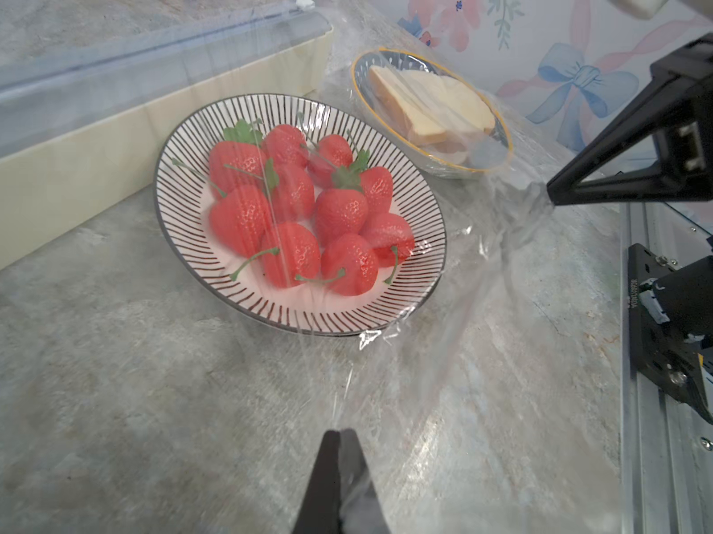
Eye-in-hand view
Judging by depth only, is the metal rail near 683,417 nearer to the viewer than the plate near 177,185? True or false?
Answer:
False.
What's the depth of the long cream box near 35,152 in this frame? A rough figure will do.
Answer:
14 cm.
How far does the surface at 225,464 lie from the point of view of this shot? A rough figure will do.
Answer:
14 cm.
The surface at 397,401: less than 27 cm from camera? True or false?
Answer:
True.
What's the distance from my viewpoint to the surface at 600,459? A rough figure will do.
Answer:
23 cm.
